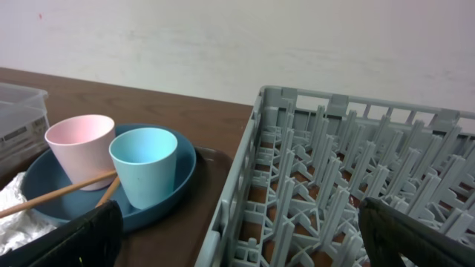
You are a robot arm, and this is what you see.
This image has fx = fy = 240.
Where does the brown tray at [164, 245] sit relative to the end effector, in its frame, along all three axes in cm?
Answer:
8.0 cm left, 15.5 cm down, 11.9 cm forward
